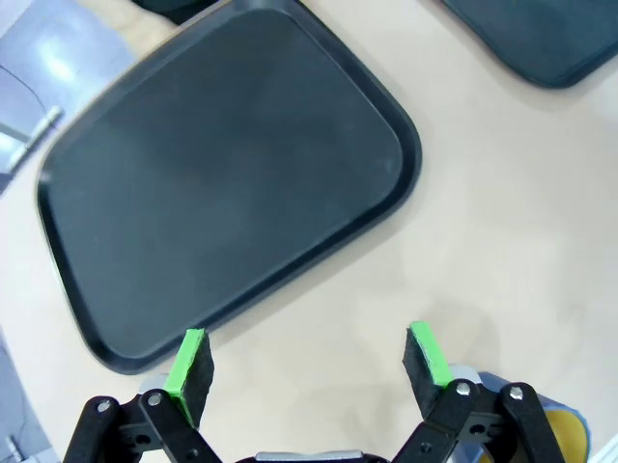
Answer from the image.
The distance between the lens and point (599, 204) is 24 cm.
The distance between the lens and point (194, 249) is 28 cm.
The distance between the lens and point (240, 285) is 27 cm.
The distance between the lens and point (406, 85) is 27 cm.
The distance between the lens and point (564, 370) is 22 cm.
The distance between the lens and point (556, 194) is 24 cm.
